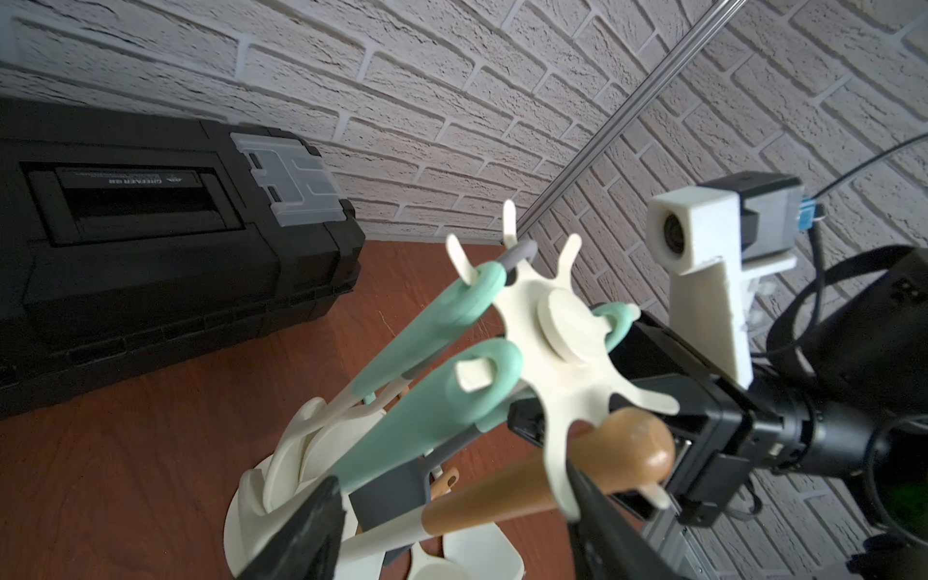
Checking alignment with the black toolbox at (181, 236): does the arm go left or right? left
How far vertically does the black toolbox sit from the gripper's forward line, in the gripper's own frame, in cm? 0.7 centimeters up
What's the camera depth reading for the black toolbox, in cm? about 28.2 centimeters
